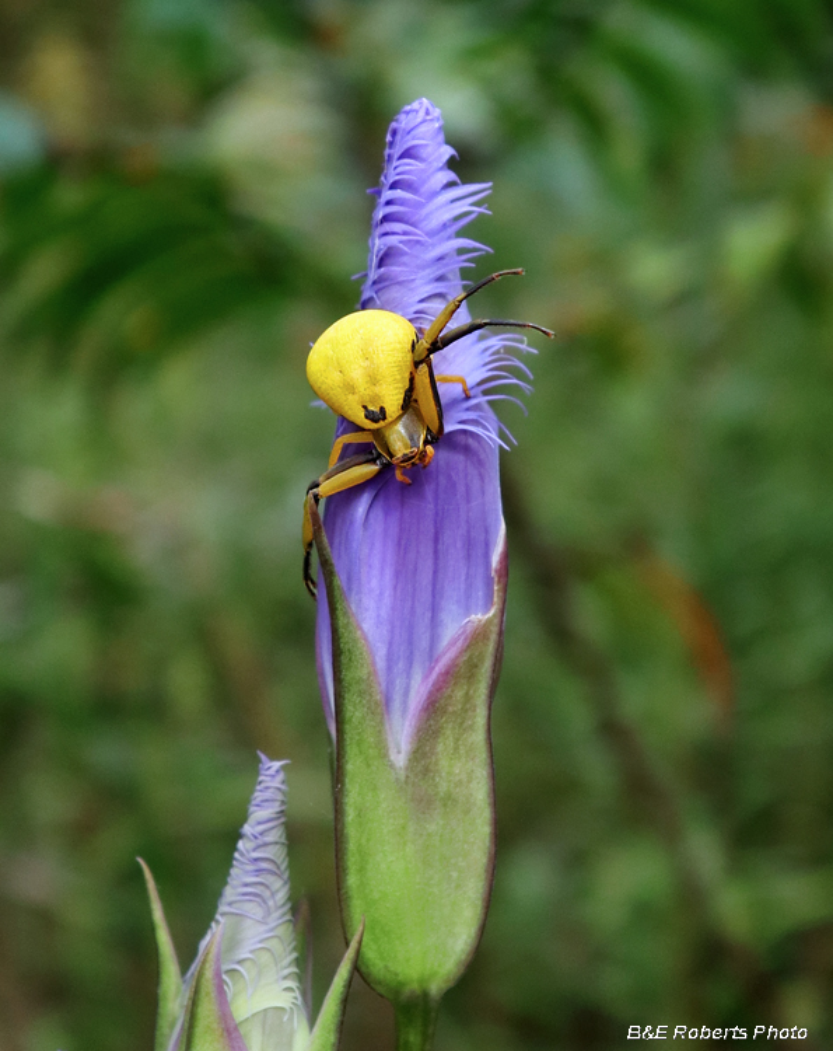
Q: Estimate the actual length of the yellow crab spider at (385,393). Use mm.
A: 21 mm
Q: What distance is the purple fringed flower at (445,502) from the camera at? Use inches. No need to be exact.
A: 4 in
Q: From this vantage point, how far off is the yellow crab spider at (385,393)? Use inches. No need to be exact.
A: 4 in
